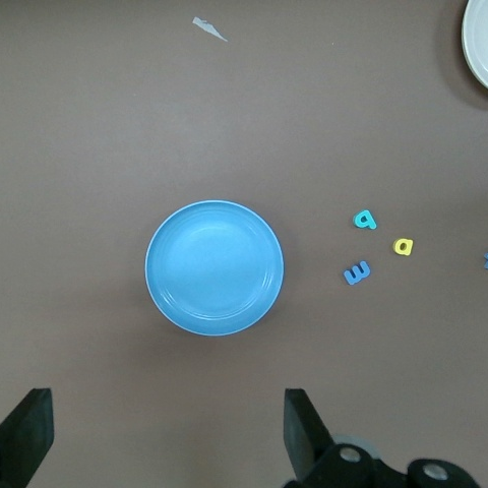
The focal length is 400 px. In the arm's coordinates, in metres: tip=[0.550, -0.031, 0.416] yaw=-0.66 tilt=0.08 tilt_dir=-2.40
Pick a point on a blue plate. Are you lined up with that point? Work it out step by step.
Blue plate: pixel (215, 259)
Spot straight below the gripper: (191, 242)
Offset right in the picture ≈ 0.034 m
Offset up in the picture ≈ -0.026 m
Picture right, in the arm's axes = (cos(yaw), sin(yaw)) = (cos(-0.66), sin(-0.66)) = (0.790, -0.613)
Picture up, in the arm's axes = (-sin(yaw), cos(yaw)) = (0.613, 0.790)
Move = offset right * picture right + offset up * picture up = 0.034 * (0.790, -0.613) + (-0.026) * (0.613, 0.790) = (0.011, -0.041) m
Goal = tip + move = (0.550, -0.031) + (0.011, -0.041) = (0.561, -0.072) m
Distance to move = sqrt(0.011^2 + (-0.041)^2) = 0.042 m
Lined up (within 0.02 m)? 0.042 >= 0.02, so no
